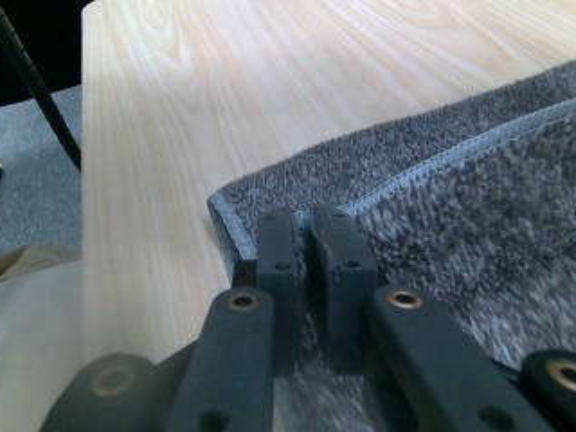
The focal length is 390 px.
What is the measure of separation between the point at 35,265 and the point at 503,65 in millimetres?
378

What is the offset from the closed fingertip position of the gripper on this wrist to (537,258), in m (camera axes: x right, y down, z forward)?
(0.082, 0.006, 0.024)

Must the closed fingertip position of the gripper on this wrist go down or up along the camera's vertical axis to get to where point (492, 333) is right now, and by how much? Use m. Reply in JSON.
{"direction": "down", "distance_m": 0.025}

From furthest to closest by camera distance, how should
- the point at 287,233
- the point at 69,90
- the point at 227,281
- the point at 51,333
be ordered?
the point at 69,90
the point at 51,333
the point at 227,281
the point at 287,233

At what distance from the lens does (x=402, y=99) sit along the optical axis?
0.735ft

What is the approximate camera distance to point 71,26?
113.0cm

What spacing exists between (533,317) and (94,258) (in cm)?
17.1

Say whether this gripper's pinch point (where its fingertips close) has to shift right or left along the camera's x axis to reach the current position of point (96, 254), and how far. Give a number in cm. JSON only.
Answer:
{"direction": "left", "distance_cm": 9.2}

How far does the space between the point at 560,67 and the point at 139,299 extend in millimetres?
235

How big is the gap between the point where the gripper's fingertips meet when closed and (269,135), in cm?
11.7

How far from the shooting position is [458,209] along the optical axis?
4.70 inches

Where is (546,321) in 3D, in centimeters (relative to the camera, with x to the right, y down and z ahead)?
(7.4, 3.0, 11.6)

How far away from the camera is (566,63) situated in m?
0.211

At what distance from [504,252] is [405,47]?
0.578ft

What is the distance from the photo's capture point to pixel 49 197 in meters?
1.163

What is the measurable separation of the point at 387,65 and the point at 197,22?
0.555ft

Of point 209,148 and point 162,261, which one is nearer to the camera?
point 162,261

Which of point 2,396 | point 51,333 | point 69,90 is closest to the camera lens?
point 2,396

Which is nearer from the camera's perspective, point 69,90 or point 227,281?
point 227,281

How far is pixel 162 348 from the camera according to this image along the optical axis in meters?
0.145

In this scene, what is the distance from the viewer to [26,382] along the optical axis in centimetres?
19.7

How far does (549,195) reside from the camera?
138 mm

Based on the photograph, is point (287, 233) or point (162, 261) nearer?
point (287, 233)

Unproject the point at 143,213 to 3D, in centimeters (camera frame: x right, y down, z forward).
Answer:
(-7.2, -0.1, 18.9)

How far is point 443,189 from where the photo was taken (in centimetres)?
11.8

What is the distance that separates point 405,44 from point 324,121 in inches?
3.68

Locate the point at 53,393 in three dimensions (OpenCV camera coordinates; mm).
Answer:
(-122, 92, 195)
